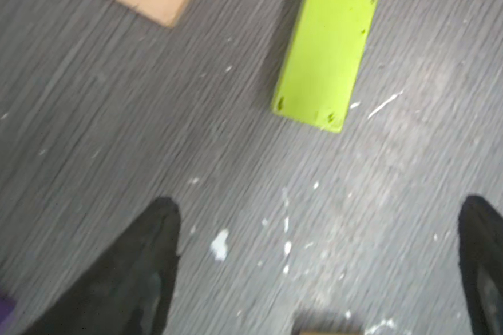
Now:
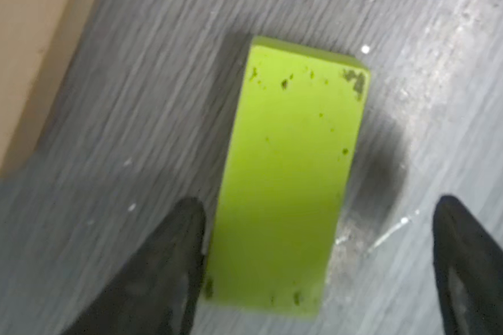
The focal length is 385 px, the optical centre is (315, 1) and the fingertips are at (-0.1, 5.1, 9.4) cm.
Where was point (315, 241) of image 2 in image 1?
[343, 81]
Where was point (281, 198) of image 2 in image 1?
[328, 53]
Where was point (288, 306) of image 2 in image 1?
[324, 122]
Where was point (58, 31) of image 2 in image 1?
out of view
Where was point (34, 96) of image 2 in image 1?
out of view
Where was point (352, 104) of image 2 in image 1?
[368, 5]
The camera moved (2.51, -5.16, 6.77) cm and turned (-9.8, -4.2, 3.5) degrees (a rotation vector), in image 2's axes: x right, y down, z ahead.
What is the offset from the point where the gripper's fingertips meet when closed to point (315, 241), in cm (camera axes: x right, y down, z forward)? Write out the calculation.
Match in image 1: (343, 81)
Lens distortion: small
With the camera's turn undone = (343, 81) rotated by (9.8, 4.2, -3.5) degrees = (374, 12)
Parallax in y = 12 - 241 = -229 px
Pixels from centre = 12 - 1 = 11 px
Depth = (focal length · move down - pixels from centre · move ahead) / parallax = (385 · (-5.16) - 11 · 6.77) / (-229) = (-1986.6 - 74.47) / (-229) = -2061.07 / (-229) = 9.0 cm
Right of the camera ≈ 0.0 cm
Down from the camera ≈ 5.3 cm
Offset = (right, down, depth) - fingertips = (0.0, 5.3, 9.0) - (-0.1, 5.1, 9.4) = (0.1, 0.2, -0.4) cm
If I closed now, would that point be between the fingertips? yes
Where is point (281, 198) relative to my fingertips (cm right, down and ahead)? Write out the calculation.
Match in image 1: (328, 53)
Lens distortion: small
With the camera's turn undone = (328, 53) rotated by (9.8, 4.2, -3.5) degrees = (357, -15)
Parallax in y = -15 - 198 = -213 px
Pixels from centre = -15 - 1 = -16 px
Depth = (focal length · move down - pixels from centre · move ahead) / parallax = (385 · (-5.16) - (-16) · 6.77) / (-213) = (-1986.6 - (-108.32)) / (-213) = -1878.28 / (-213) = 8.8 cm
Right of the camera ≈ -0.8 cm
Down from the camera ≈ 4.2 cm
Offset = (right, down, depth) - fingertips = (-0.8, 4.2, 8.8) - (-0.1, 5.1, 9.4) = (-0.7, -0.9, -0.6) cm
If I closed now, would that point be between the fingertips? maybe
